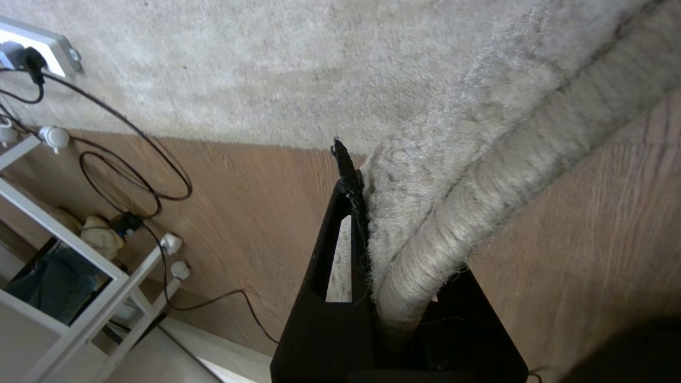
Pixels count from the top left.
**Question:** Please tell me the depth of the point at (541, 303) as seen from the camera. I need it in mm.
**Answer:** 587 mm

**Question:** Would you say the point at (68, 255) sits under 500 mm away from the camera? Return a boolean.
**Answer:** False

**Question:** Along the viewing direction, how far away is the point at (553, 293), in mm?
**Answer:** 558 mm

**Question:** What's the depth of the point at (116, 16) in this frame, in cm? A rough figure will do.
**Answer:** 52 cm

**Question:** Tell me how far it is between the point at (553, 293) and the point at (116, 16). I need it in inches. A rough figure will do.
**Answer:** 28 in

